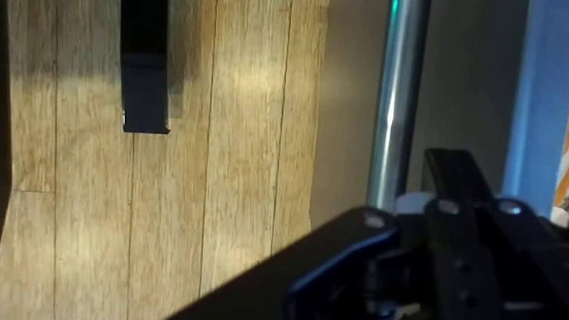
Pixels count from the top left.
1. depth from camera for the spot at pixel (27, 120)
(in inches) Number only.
40.3
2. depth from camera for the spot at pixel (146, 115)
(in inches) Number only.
35.2
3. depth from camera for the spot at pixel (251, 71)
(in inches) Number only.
39.7
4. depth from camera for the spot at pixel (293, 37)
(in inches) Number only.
39.2
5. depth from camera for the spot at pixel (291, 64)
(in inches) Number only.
39.6
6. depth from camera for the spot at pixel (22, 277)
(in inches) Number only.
43.2
